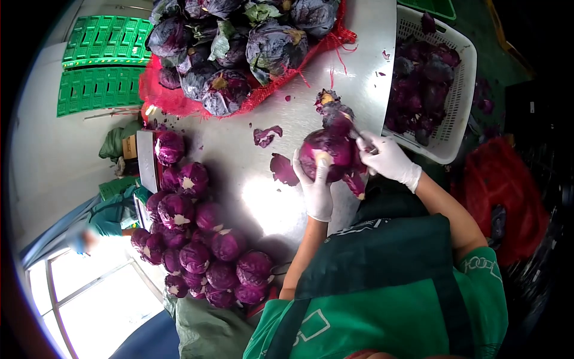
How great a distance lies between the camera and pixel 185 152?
635mm

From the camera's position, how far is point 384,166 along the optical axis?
0.29 m

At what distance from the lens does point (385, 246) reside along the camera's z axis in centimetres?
21.3

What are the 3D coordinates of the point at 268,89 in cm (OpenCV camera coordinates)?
(-5.3, -21.3, 38.7)

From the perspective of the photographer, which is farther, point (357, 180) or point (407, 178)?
point (357, 180)

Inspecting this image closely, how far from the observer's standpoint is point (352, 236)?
0.27m

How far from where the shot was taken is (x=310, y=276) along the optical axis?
0.26m

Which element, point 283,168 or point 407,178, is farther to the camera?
point 283,168

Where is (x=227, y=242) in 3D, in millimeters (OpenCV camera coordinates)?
(-203, 194, 534)

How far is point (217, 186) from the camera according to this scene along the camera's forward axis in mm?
618

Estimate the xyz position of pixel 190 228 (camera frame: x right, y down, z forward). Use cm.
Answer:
(-37.8, 17.8, 60.0)

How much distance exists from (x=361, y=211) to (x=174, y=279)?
0.65m

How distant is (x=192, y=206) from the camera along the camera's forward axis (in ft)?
1.75

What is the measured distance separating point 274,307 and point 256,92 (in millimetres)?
454

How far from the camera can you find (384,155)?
0.29 metres

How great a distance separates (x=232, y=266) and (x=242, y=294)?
0.11 m

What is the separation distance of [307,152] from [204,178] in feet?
1.25

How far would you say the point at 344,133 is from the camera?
1.251 ft

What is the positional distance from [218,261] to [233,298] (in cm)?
16.7

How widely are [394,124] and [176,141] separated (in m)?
0.91
